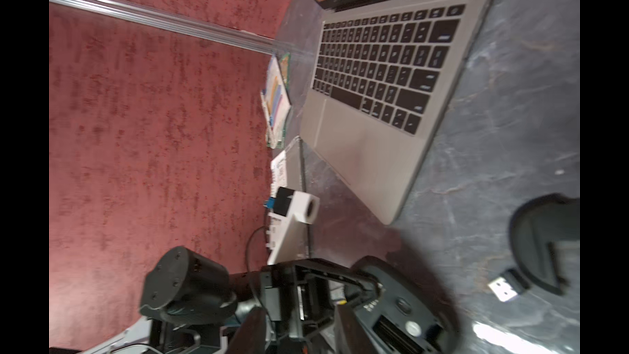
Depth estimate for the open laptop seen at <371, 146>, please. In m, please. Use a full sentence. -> Relative to the camera, the open laptop seen at <371, 146> sits at a depth of 0.285 m.
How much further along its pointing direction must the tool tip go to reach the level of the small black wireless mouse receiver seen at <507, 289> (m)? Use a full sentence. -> The gripper's remaining advance to be level with the small black wireless mouse receiver seen at <507, 289> is 0.054 m.
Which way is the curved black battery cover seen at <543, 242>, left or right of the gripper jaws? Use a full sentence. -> To reach the curved black battery cover seen at <543, 242>, the hand has to go right.
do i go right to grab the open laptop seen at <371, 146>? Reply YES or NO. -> YES.
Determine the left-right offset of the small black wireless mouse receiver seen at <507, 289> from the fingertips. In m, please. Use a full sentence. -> The off-center distance of the small black wireless mouse receiver seen at <507, 289> from the gripper centerline is 0.147 m right.
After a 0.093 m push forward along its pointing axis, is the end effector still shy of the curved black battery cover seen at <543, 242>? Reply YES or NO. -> NO.
